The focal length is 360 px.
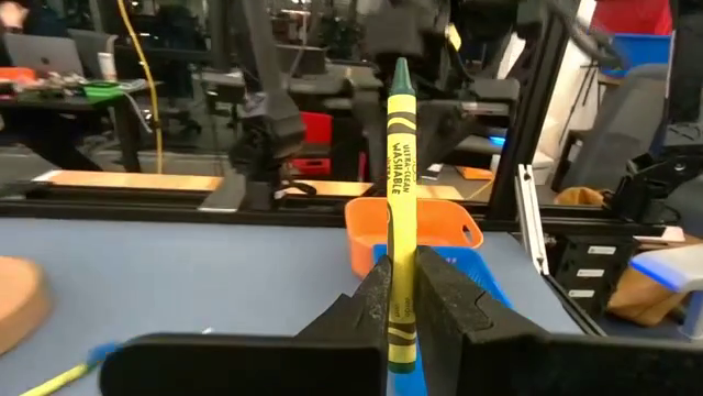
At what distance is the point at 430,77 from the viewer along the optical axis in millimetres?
297

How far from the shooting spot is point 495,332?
5.8cm

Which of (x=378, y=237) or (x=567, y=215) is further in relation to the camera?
(x=567, y=215)

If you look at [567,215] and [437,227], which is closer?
[437,227]

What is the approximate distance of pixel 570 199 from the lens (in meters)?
0.982

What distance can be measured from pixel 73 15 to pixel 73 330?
8.640ft

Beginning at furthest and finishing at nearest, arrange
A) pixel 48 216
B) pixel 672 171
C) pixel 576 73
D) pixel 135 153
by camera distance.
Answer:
pixel 576 73
pixel 135 153
pixel 672 171
pixel 48 216

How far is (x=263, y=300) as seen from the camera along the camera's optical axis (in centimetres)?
36.7

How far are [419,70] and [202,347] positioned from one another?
291 mm

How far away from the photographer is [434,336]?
0.070 m

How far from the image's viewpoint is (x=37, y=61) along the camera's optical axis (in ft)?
5.762

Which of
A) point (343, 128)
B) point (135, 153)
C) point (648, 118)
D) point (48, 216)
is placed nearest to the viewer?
point (48, 216)

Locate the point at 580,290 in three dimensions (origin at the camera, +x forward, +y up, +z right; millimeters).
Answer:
(589, -148, 377)

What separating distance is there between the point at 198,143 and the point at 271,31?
2849mm

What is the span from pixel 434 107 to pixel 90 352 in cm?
35.3

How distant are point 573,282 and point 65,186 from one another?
813mm

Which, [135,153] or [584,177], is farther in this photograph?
[135,153]

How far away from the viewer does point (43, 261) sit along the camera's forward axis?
39.6cm

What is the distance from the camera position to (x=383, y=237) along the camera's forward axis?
0.482 meters

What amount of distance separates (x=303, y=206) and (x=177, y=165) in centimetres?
222.8

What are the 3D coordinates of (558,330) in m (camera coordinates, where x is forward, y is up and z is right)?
(0.362, -0.132, 0.209)

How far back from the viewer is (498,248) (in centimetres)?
49.3

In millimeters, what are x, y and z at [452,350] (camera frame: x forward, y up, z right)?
(61, -25, 17)
